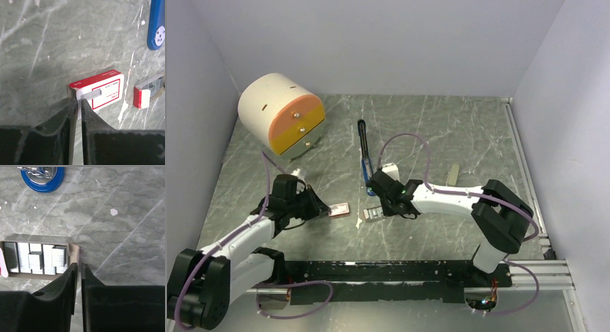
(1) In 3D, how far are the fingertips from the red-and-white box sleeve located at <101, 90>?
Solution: 3.0cm
